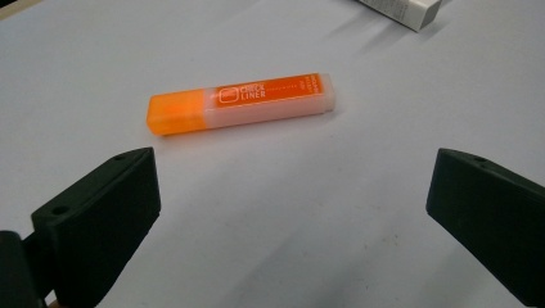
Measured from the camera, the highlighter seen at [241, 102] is 17.1 centimetres away.
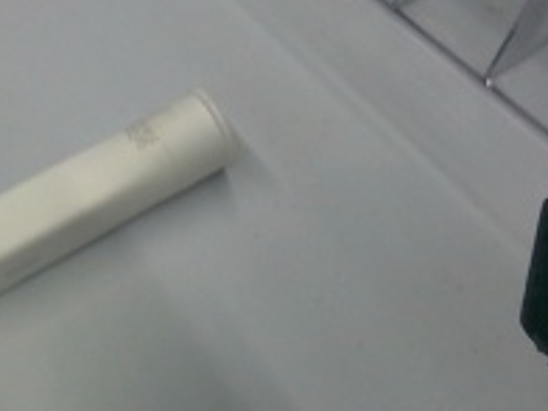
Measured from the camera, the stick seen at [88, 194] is 16.0 centimetres away.
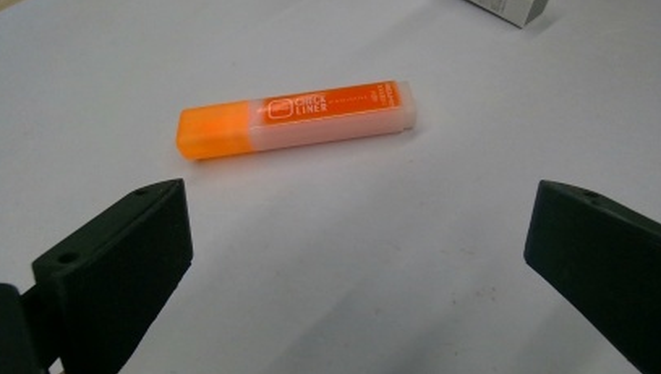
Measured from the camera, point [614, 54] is 18.3 centimetres away.
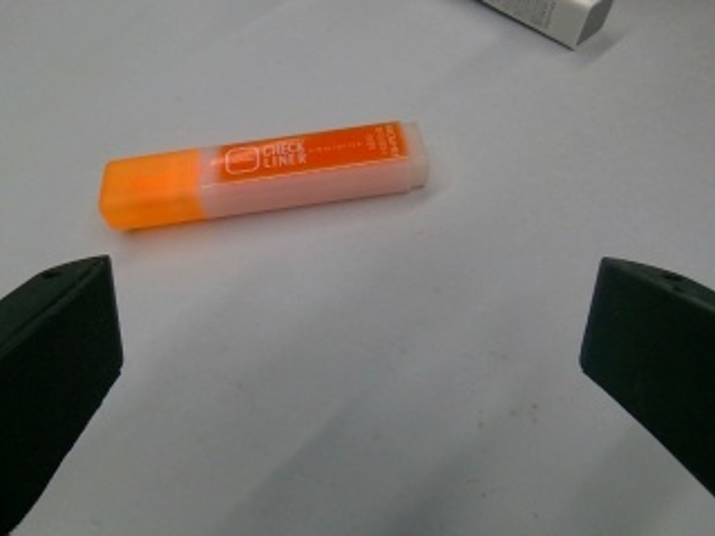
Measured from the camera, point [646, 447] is 13.2 centimetres away.
